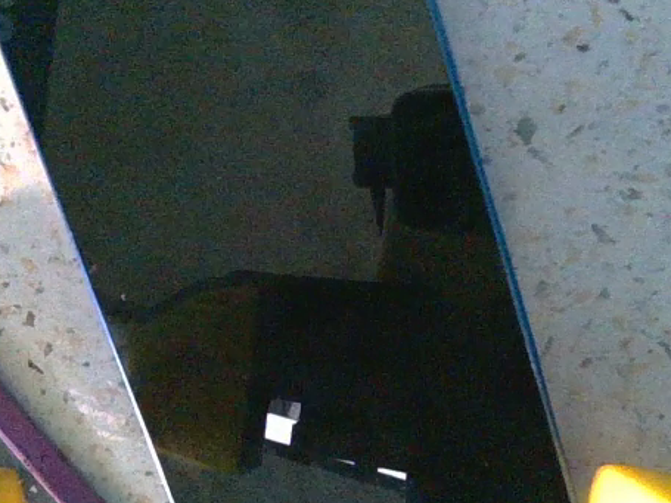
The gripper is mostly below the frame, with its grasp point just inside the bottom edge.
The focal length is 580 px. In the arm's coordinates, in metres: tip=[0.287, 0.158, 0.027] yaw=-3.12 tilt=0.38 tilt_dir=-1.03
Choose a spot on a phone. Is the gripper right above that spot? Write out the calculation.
Phone: at (341, 399)
Going straight down, the gripper lands at: (318, 460)
Offset right in the picture ~ 0.004 m
Offset up in the picture ~ 0.012 m
Picture right, in the arm's axes = (cos(yaw), sin(yaw)) = (cos(-3.12), sin(-3.12)) = (-1.000, -0.022)
Picture up, in the arm's axes = (-sin(yaw), cos(yaw)) = (0.022, -1.000)
Move = offset right * picture right + offset up * picture up = 0.004 * (-1.000, -0.022) + 0.012 * (0.022, -1.000) = (-0.004, -0.012) m
Target = tip + move = (0.287, 0.158) + (-0.004, -0.012) = (0.283, 0.146) m
Length of the move = sqrt((-0.004)**2 + (-0.012)**2) = 0.013 m
Lined up (within 0.02 m)? 0.013 < 0.02, so yes
